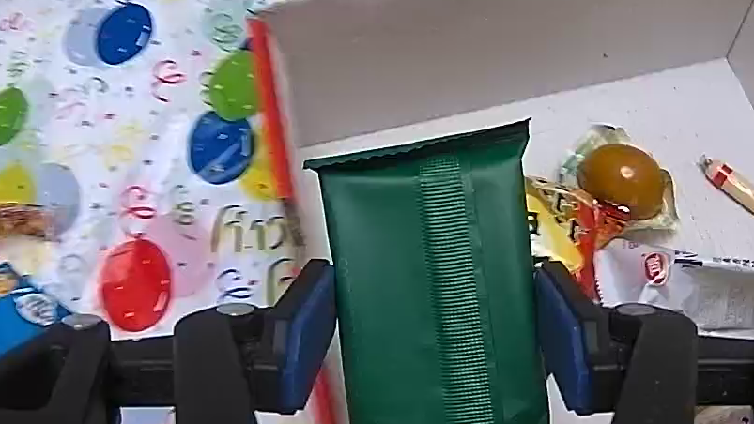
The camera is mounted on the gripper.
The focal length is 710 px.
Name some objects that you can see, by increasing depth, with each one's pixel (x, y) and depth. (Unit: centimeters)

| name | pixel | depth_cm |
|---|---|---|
| yellow snack packet | [562, 219] | 28.7 |
| brown round packaged snack | [623, 176] | 33.5 |

